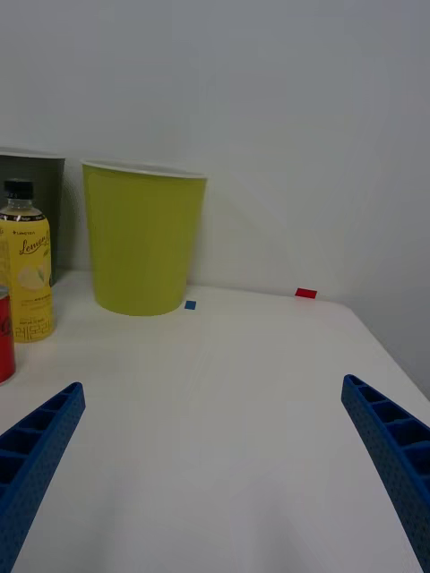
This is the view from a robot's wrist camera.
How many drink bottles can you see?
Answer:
Just one.
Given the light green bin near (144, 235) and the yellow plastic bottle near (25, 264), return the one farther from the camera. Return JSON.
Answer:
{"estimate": "light green bin"}
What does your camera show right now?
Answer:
It shows a white table with a yellow-green bin, a darker bin, a yellow drink bottle and part of a red can, with my two blue gripper fingers in the foreground.
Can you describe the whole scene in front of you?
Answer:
A white tabletop stands against a plain pale wall, with a yellow-green bin and a dark grayish bin towards the back left. A yellow bottle with a black cap stands in front of the dark bin, and a red can is partly cut off at the left edge. Small blue and red pieces lie near the back of the table, and my open blue gripper fingers reach in from both sides.
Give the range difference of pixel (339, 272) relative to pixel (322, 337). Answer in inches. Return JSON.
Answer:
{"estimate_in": 5.3}
